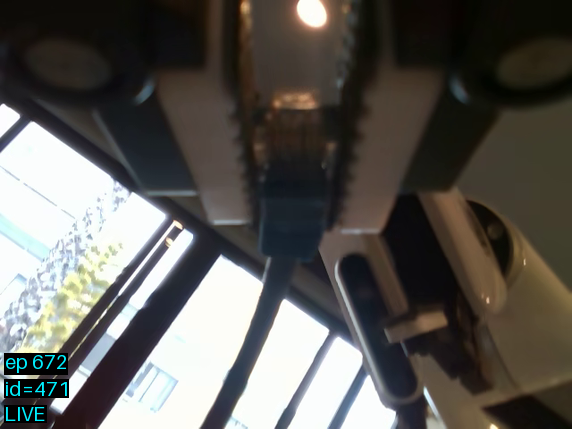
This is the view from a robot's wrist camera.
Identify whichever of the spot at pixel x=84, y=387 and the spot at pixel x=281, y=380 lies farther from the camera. The spot at pixel x=281, y=380.
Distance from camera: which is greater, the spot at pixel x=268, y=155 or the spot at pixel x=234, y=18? The spot at pixel x=268, y=155.
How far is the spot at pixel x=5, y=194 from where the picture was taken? Approximately 3.20 metres.
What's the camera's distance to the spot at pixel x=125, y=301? Approximately 3.04 metres.
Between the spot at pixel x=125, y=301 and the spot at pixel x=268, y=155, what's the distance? Approximately 3.12 metres.
